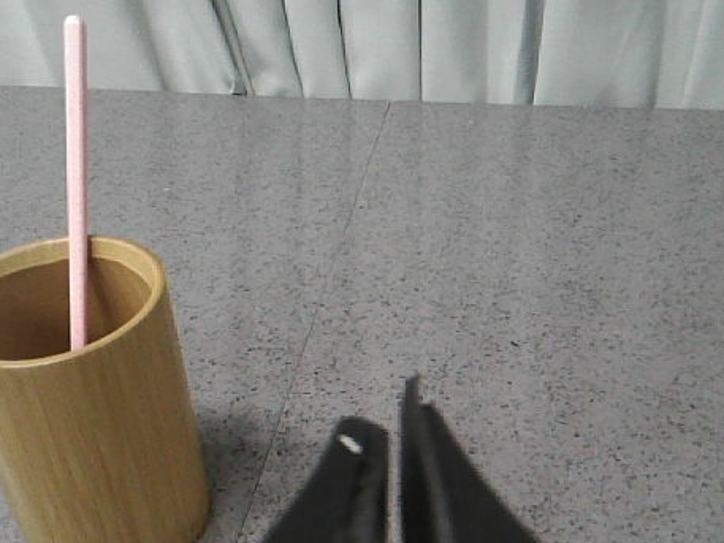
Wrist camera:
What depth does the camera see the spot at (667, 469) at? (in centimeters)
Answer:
38.1 centimeters
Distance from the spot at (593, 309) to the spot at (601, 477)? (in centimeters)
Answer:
13.5 centimeters
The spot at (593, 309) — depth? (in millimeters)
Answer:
486 millimeters
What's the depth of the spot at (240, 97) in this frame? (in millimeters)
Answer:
787 millimeters
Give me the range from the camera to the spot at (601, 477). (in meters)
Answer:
0.378 meters
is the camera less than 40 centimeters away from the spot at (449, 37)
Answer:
no
